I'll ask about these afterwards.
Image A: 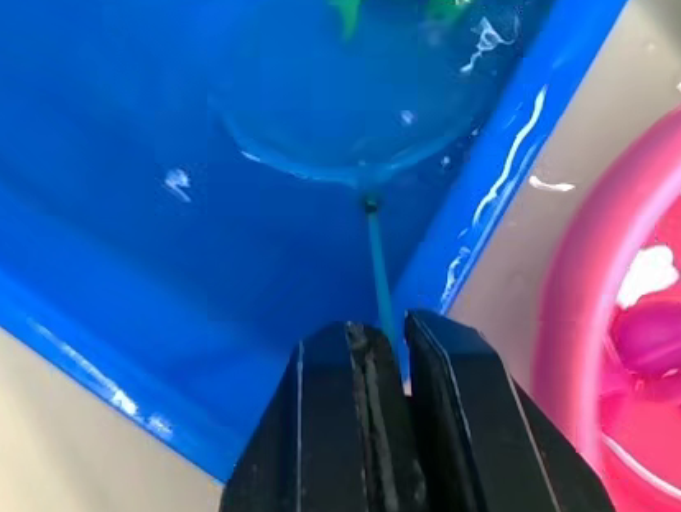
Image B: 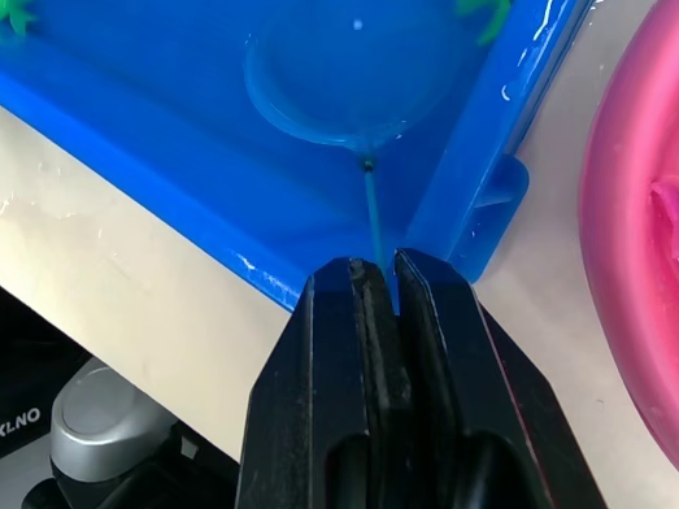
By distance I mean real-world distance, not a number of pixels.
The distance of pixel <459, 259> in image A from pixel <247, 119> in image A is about 7.9 cm.
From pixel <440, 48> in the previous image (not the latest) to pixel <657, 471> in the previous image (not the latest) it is 11.8 cm.
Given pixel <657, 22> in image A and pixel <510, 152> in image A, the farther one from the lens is pixel <657, 22> in image A.
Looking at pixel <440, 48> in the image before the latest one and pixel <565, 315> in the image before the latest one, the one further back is pixel <440, 48> in the image before the latest one.
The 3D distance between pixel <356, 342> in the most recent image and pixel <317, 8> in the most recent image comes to 13.4 cm.
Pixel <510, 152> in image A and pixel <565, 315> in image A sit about 3.1 cm from each other.
